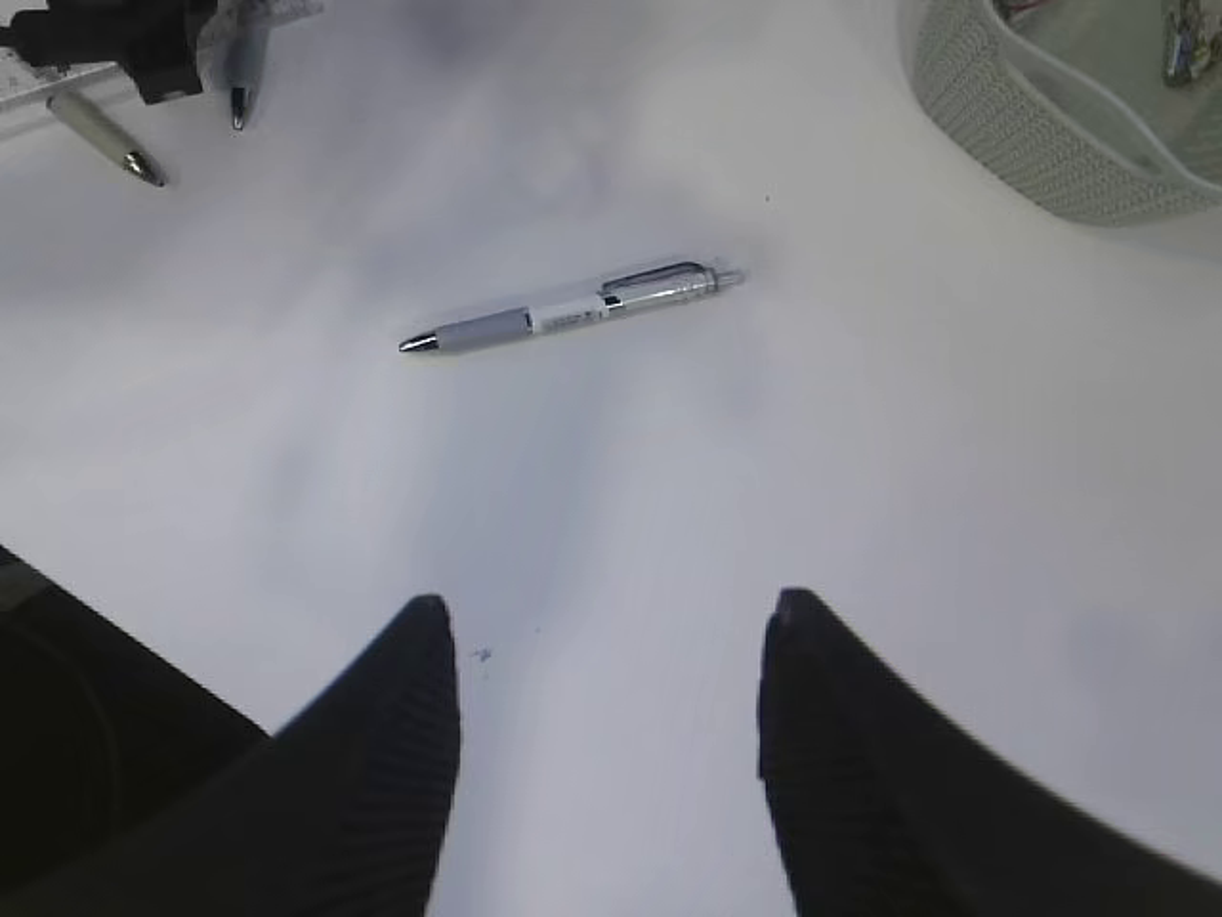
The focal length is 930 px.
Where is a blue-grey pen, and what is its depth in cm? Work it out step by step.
Position in the image: (676, 285)
Edge pixels: (404, 352), (734, 270)
Apparent size = √((734 - 404)² + (352 - 270)²) = 340 px
Real size ≈ 14.7 cm
Depth = focal length × real size / apparent size = 930 × 14.7 / 340 = 40.2 cm
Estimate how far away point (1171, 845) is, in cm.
40.0
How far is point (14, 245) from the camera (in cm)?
38.7
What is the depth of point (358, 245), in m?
0.400
